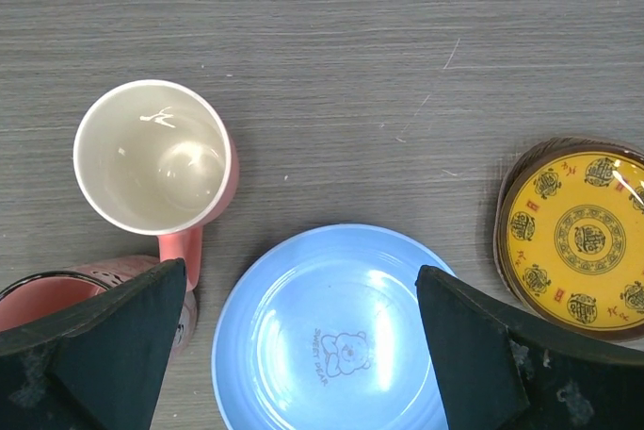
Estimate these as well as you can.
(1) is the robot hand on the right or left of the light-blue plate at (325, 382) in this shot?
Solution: left
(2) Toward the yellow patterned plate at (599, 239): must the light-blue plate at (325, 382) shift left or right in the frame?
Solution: right
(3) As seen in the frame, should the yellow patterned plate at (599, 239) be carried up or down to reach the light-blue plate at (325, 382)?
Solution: down
